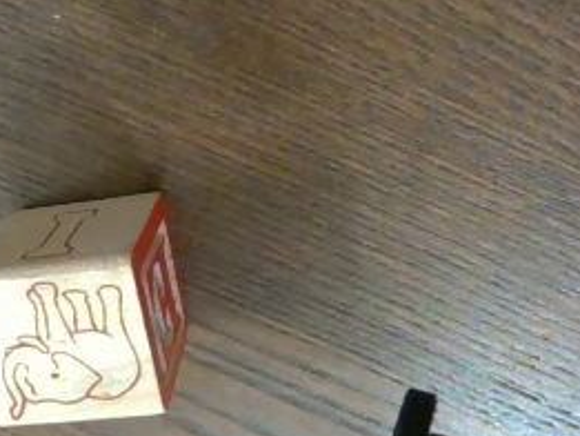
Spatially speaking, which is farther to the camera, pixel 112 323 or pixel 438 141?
pixel 438 141

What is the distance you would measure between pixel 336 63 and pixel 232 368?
6.6 cm

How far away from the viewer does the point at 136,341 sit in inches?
4.46

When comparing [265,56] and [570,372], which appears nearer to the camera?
[265,56]

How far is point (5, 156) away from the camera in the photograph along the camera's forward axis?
133mm

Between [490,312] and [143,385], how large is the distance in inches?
2.74

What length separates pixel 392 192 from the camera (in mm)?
136

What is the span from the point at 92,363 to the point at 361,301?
0.055 metres

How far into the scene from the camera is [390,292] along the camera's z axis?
14.4cm

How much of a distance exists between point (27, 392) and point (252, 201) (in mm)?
53

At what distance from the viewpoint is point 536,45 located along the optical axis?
12.6 cm

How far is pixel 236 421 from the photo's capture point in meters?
0.156

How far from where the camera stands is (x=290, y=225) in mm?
138

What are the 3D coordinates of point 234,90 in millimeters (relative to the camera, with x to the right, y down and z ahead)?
(-10, -23, 129)

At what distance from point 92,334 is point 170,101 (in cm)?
4.4

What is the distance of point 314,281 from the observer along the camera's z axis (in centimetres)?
14.3

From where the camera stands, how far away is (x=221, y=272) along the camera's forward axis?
142mm

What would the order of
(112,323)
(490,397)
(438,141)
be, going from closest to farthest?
(112,323)
(438,141)
(490,397)

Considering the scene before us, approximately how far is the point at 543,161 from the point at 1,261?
0.313 ft

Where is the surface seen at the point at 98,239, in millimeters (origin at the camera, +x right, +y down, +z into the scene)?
(-31, 3, 116)

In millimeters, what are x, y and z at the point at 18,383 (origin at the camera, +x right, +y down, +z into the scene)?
(-45, 28, 116)

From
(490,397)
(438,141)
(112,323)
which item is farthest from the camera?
(490,397)

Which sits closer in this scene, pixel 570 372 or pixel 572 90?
pixel 572 90
